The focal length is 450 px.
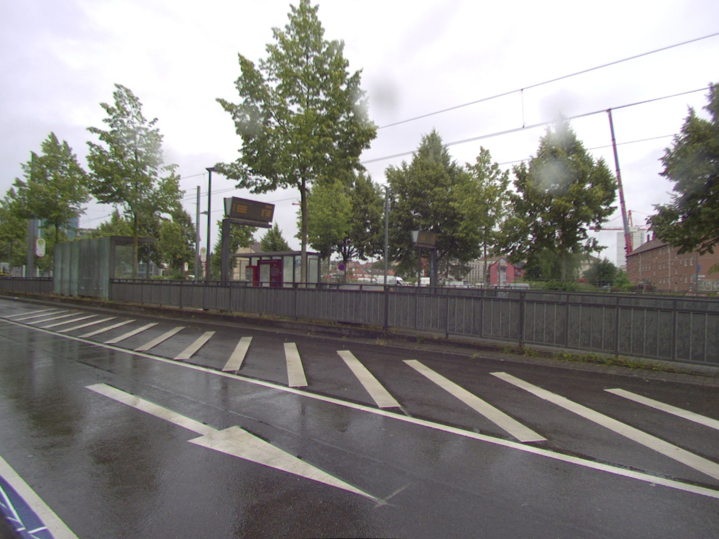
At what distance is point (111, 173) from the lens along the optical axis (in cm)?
1681

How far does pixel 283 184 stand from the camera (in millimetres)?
10931

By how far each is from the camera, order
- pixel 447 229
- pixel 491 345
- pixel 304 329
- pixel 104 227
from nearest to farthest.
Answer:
pixel 491 345 → pixel 304 329 → pixel 447 229 → pixel 104 227

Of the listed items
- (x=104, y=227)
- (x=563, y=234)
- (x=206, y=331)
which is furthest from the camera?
(x=104, y=227)

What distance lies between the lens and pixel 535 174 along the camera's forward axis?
28.6m

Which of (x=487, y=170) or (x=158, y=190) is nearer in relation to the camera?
(x=158, y=190)

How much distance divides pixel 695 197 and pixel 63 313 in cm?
3349

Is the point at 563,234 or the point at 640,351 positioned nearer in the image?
the point at 640,351

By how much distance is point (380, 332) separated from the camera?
9279 mm

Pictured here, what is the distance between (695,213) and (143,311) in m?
28.8

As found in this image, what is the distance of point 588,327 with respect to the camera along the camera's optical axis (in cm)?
696

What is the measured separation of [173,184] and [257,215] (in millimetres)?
6003

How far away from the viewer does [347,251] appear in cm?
4251

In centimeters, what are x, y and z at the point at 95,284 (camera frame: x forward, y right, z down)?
(1981, -1169, 67)

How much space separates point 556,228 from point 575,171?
11.8 ft

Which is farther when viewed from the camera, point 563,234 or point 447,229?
point 447,229

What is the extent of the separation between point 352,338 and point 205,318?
5.94 meters

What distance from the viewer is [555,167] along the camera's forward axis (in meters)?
28.0

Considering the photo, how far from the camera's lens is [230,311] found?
1299cm

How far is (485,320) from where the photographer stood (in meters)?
7.98

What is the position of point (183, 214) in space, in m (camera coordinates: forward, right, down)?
(61.50, -24.29, -7.29)

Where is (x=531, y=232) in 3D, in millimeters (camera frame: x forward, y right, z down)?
(31217, 11946, -2493)

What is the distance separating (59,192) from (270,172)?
58.4ft
